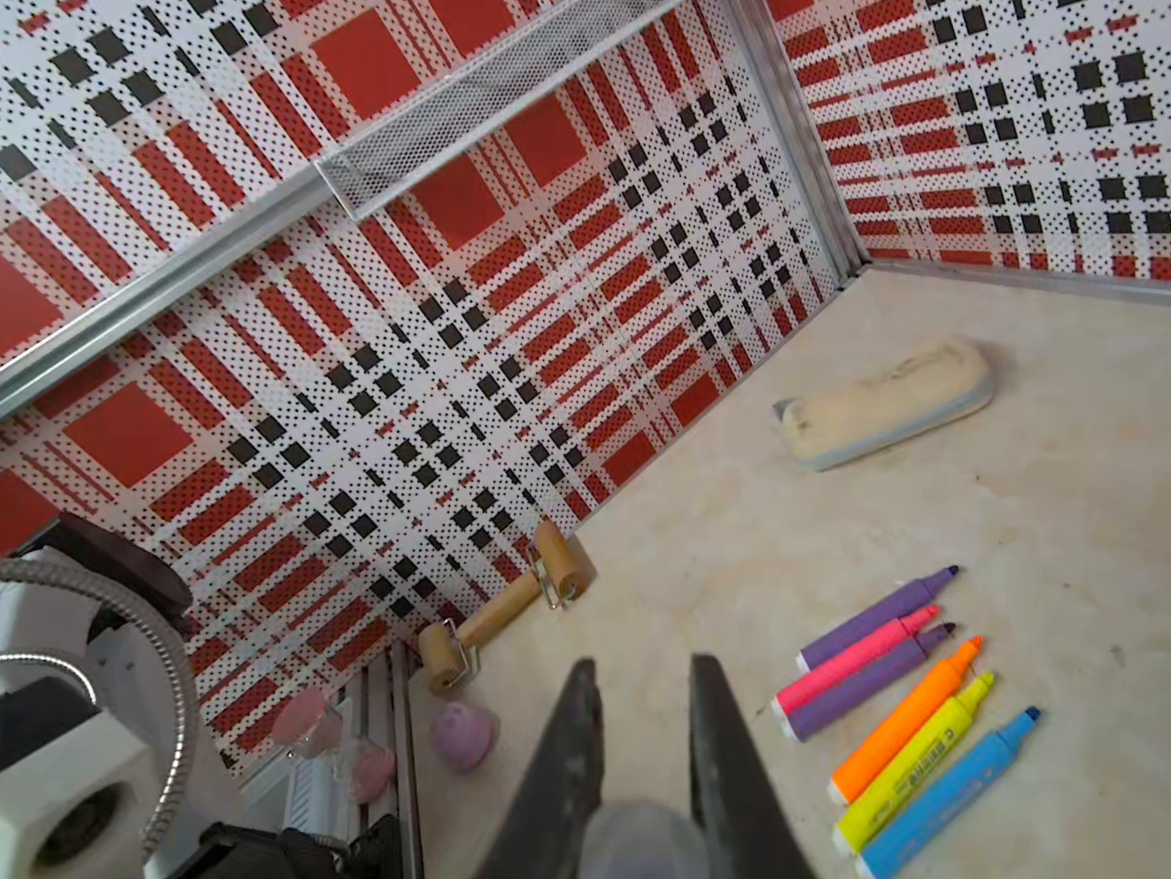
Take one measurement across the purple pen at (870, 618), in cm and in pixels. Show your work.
Real size ≈ 12.3 cm
Endpoints: (796, 661), (958, 570)
Size in pixels = √((958 - 796)² + (661 - 570)²) = 186 px
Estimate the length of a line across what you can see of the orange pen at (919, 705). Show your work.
Real size ≈ 12.5 cm
Endpoints: (833, 799), (982, 638)
Size in pixels = √((982 - 833)² + (799 - 638)²) = 219 px
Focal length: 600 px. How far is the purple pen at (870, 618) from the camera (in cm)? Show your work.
Depth = focal length · real size / size in pixels = 600 · 12.3 / 186 = 39.7 cm
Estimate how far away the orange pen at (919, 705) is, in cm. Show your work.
Depth = focal length · real size / size in pixels = 600 · 12.5 / 219 = 34.2 cm
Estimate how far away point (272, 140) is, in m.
0.545
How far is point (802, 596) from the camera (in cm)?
45.4
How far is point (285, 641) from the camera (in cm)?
63.9
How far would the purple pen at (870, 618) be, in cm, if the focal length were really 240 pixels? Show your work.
Depth = focal length · real size / size in pixels = 240 · 12.3 / 186 = 15.9 cm
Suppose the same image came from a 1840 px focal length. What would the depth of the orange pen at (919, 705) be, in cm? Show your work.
Depth = focal length · real size / size in pixels = 1840 · 12.5 / 219 = 105.0 cm
